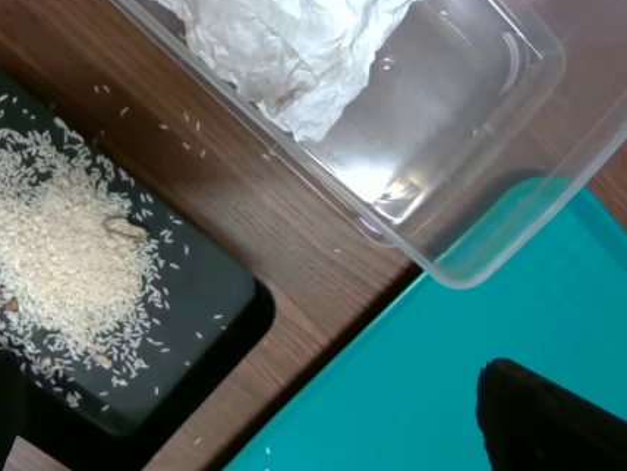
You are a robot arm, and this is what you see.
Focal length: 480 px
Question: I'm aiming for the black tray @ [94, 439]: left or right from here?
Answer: Left.

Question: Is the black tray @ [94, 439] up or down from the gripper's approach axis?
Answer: Down.

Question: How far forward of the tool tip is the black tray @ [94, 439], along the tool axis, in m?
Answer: 0.178 m.

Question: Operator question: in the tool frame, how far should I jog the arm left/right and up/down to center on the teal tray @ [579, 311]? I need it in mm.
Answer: 260 mm to the right, 168 mm down.

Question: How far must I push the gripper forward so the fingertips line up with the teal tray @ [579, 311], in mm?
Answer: 232 mm.

